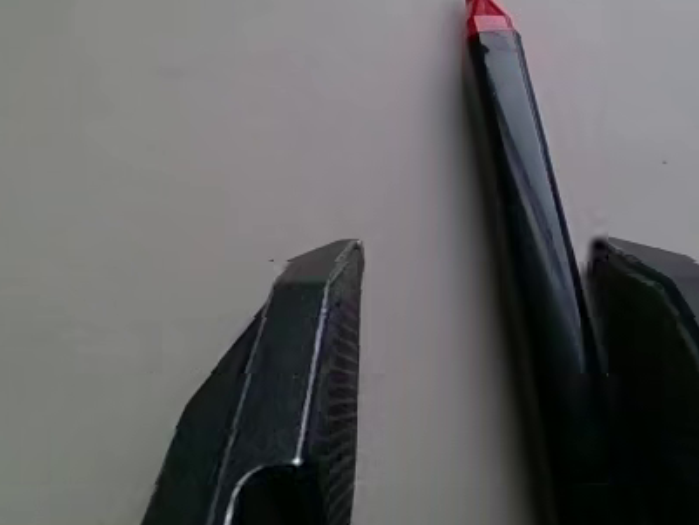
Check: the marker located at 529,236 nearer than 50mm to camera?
no
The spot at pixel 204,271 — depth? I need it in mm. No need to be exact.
The spot at pixel 204,271 appears at a camera distance of 104mm.
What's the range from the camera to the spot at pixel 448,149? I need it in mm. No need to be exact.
The estimated depth of the spot at pixel 448,149 from the camera is 118mm.
